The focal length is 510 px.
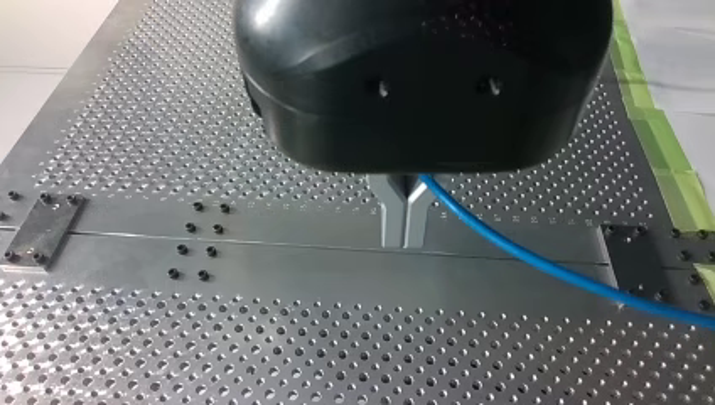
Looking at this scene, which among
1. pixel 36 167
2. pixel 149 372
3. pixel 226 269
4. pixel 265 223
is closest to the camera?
pixel 149 372

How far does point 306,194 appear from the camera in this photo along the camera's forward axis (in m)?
0.592

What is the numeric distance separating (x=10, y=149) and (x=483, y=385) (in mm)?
625

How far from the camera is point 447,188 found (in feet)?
1.982

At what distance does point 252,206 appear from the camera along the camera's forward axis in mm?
580

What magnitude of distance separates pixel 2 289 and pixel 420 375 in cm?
41.6

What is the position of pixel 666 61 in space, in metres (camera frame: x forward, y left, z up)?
(0.781, -0.462, 0.239)

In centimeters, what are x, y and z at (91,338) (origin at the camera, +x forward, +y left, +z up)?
(47.5, 25.0, -11.1)

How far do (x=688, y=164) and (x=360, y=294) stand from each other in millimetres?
445

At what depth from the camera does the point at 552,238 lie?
1.824 ft

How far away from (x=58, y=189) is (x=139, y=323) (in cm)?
21.9

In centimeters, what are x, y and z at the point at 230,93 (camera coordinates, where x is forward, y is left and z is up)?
(71.0, 18.4, 17.3)

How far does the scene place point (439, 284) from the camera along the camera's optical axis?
1.699 feet

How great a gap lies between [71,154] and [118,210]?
12.2cm

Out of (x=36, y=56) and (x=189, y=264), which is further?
(x=36, y=56)

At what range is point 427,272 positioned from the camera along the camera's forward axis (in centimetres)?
52.7

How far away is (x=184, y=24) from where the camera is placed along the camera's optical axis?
0.821 meters

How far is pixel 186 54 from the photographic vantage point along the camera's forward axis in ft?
2.521

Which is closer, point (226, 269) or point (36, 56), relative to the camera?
point (226, 269)

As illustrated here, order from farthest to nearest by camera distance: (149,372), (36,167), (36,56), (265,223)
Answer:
1. (36,56)
2. (36,167)
3. (265,223)
4. (149,372)

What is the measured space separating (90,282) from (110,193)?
122 mm

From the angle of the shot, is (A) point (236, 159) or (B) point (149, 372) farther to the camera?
(A) point (236, 159)

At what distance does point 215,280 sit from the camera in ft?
1.693
